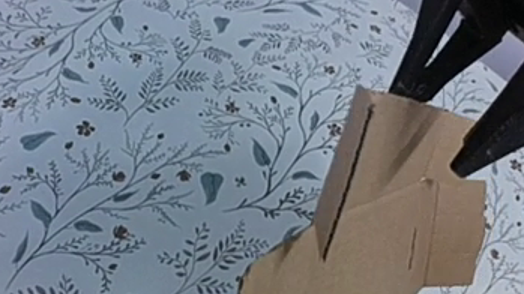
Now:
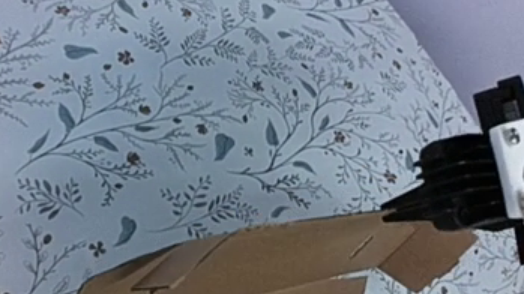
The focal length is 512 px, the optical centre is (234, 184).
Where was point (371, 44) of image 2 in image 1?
[342, 17]
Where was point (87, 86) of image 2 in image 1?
[54, 172]
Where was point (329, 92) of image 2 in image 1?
[311, 85]
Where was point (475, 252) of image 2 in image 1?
[516, 199]
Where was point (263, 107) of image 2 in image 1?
[243, 128]
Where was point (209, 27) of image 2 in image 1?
[164, 64]
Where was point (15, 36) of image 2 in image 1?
out of view
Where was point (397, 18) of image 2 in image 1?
out of view
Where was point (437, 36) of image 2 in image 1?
out of view
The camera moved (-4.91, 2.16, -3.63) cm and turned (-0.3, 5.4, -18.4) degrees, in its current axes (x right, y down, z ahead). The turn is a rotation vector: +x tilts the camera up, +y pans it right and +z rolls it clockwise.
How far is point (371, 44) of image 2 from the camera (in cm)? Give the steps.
In image 1: (342, 17)
Lens distortion: too large to triangulate
Depth by eye: about 67.9 cm
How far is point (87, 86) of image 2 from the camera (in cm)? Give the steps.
In image 1: (54, 172)
Lens distortion: too large to triangulate
Depth by eye: about 43.5 cm
